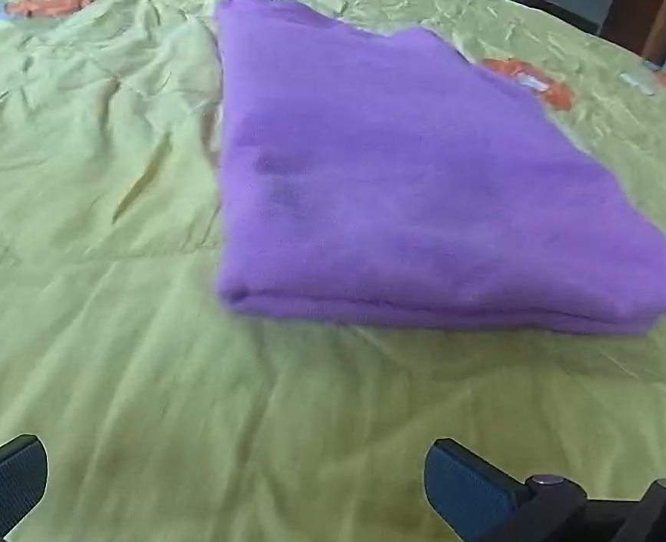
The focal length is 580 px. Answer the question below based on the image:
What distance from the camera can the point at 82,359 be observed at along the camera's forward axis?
17.7 cm

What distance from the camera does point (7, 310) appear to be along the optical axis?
181 millimetres

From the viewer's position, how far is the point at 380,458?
18.1 cm

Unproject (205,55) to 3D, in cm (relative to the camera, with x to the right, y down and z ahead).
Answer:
(-8.2, -14.8, 36.5)

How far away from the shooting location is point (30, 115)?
27.0 cm

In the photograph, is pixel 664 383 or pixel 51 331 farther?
pixel 664 383

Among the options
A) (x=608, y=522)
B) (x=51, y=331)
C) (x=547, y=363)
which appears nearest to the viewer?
(x=608, y=522)

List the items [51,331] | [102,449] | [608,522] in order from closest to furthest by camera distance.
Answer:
[608,522], [102,449], [51,331]

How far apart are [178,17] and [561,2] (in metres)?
4.21

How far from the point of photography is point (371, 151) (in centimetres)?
27.5

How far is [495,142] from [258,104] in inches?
5.23

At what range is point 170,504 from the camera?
5.92 inches

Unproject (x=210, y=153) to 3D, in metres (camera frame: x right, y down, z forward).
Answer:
(-0.061, -0.060, 0.281)

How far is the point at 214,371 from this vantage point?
0.19 meters

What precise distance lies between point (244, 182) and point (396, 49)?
7.87 inches

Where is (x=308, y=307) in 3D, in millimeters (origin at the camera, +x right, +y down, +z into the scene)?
(-9, 13, 212)

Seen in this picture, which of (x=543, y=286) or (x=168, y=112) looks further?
(x=168, y=112)

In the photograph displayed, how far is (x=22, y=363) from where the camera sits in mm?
168

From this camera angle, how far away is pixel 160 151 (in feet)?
0.89

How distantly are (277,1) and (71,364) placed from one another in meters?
0.34

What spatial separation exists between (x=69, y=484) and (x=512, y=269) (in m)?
0.19

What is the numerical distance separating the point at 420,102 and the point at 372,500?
0.22 meters
